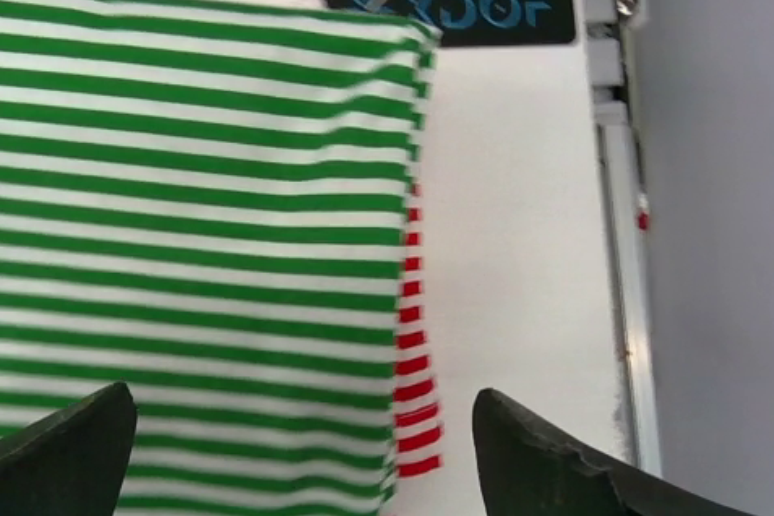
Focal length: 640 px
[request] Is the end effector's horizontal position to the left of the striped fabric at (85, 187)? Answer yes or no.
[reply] no
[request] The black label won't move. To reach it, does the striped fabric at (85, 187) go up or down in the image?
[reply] up
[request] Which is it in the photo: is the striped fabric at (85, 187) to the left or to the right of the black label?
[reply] left
